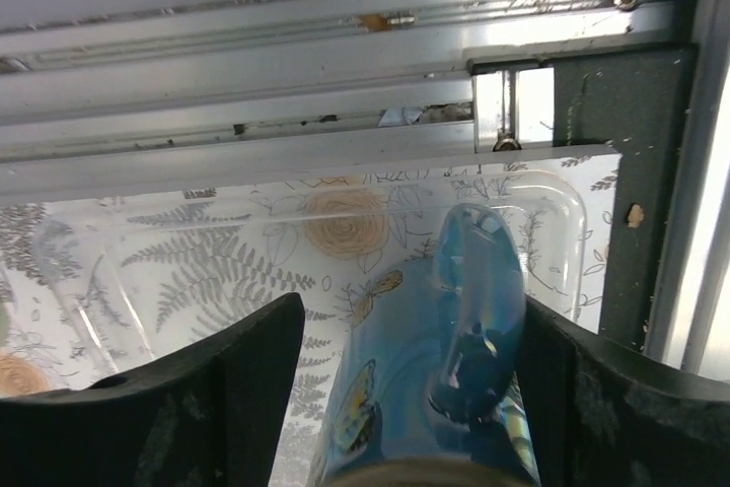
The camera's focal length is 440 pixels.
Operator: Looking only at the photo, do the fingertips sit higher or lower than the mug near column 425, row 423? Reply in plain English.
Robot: In the photo, the fingertips appear higher than the mug near column 425, row 423.
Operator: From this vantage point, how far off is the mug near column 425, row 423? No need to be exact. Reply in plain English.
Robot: 123 millimeters.
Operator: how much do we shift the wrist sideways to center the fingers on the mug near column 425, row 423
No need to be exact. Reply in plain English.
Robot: That's 6 millimeters to the right.
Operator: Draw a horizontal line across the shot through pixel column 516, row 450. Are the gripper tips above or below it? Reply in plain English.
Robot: In the shot, the gripper tips are above pixel column 516, row 450.
